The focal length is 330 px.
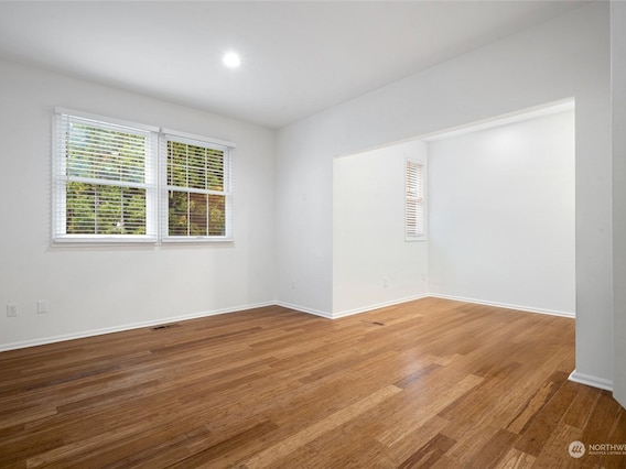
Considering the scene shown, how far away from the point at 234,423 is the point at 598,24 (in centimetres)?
388

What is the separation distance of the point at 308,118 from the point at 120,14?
114 inches

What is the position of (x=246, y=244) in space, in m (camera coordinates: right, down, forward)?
(-1.09, 0.17, 5.23)

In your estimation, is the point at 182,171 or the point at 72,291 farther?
the point at 182,171

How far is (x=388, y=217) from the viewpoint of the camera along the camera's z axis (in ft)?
18.8

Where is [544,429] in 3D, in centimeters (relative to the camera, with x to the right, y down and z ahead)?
(136, 115, 200)

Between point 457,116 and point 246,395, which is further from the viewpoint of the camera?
point 457,116

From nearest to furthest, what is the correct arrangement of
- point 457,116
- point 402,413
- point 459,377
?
point 402,413 < point 459,377 < point 457,116

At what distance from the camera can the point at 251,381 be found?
8.51 ft

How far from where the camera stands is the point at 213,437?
1850 millimetres

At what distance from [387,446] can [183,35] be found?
3499mm

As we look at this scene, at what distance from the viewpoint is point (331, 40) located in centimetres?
305

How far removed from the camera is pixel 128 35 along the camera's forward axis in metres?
2.84

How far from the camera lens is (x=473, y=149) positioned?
19.6ft

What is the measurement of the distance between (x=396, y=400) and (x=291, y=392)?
75 centimetres

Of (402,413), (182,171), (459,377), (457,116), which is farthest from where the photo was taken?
(182,171)

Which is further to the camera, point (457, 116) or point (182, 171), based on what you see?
point (182, 171)

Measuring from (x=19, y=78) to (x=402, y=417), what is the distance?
15.6 feet

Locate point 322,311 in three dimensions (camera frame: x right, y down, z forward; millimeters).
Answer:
(127, 1122, 4797)

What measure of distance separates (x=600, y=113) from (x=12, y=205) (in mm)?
5340

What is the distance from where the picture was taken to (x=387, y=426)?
1.98m

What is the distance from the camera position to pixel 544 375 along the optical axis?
9.13 feet

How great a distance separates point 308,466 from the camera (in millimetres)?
1616
